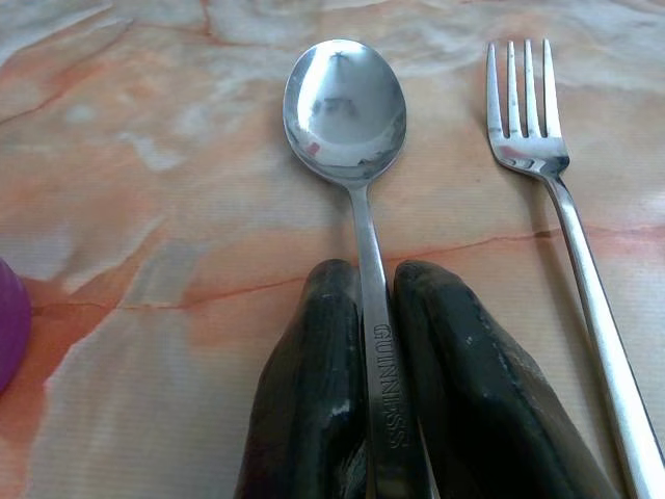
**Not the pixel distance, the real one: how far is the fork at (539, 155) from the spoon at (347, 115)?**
0.063 meters

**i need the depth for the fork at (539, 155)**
0.132 meters

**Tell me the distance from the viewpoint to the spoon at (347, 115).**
0.140 meters

